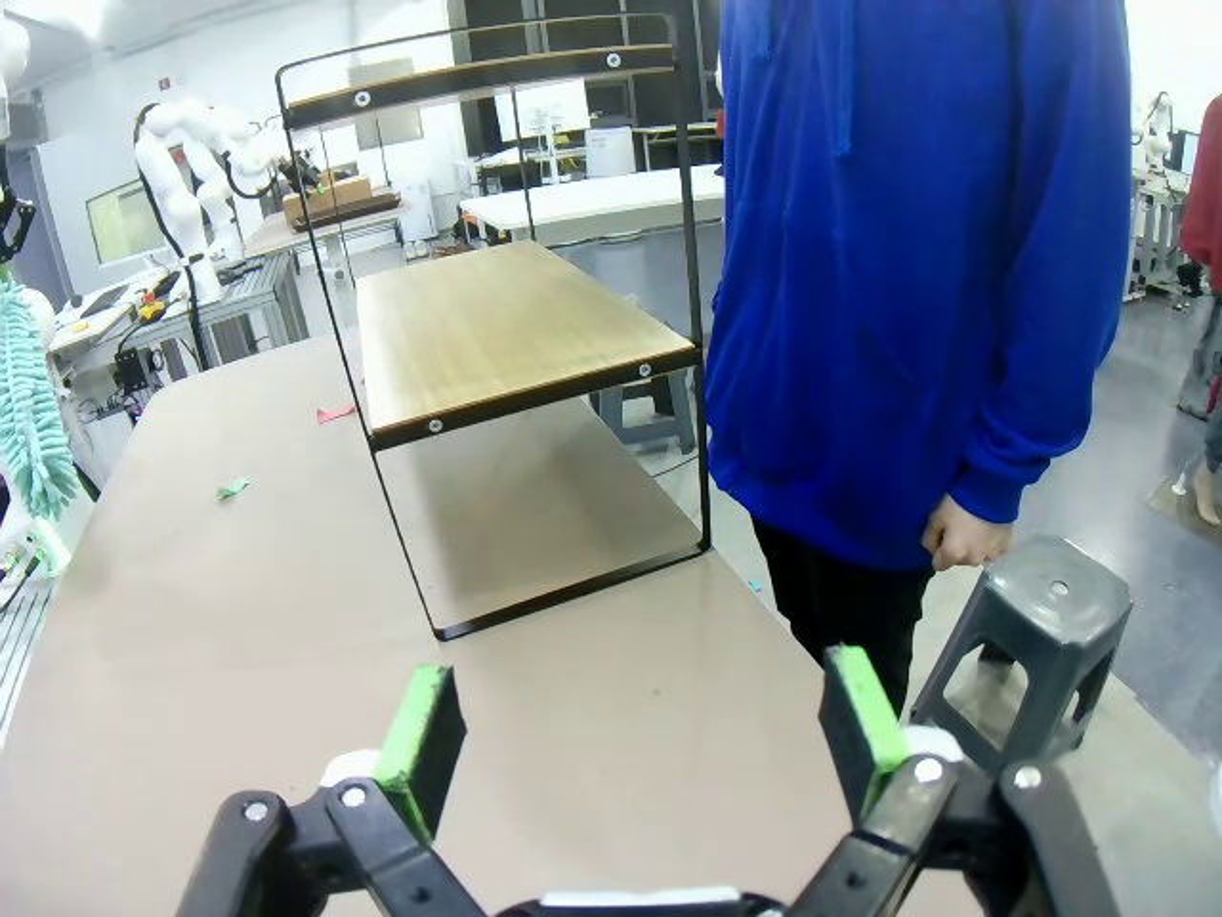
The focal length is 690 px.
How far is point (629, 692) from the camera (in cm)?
39.5
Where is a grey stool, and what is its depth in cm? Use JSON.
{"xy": [1022, 612], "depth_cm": 93.2}
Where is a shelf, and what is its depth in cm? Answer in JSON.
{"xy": [501, 335], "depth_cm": 46.5}
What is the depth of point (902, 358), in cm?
51.6
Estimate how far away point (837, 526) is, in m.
0.646
